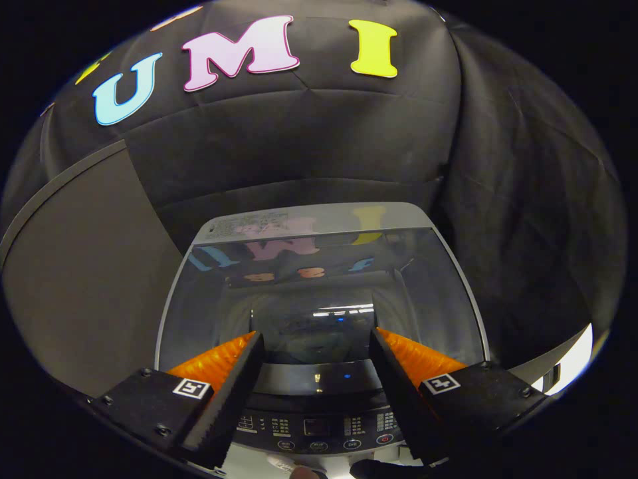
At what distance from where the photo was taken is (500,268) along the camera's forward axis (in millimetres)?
497

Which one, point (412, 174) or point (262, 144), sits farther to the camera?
point (412, 174)

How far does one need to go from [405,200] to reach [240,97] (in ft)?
2.111

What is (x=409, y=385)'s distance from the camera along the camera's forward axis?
71mm

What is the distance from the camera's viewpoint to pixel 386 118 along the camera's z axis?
1.688 ft

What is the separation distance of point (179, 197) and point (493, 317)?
1.126m

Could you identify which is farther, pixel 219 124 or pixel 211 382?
pixel 219 124

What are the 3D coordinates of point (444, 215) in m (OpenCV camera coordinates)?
(0.464, -0.108, 0.710)

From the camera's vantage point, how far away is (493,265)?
20.74 inches

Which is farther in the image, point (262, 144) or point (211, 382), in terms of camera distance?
point (262, 144)

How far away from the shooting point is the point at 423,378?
2.97 inches

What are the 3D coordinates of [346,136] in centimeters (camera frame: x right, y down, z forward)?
(7.8, -33.4, 55.1)

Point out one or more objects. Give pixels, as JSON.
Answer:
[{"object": "control panel", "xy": [318, 426]}, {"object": "glass lid", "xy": [324, 273]}, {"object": "washing machine", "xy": [178, 300]}]

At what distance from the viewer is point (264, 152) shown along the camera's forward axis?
0.555 metres

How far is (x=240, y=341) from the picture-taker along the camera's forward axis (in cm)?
12.8

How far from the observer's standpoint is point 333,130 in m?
0.535

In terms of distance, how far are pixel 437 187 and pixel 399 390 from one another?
78.4 centimetres

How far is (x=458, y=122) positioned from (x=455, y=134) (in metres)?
0.059
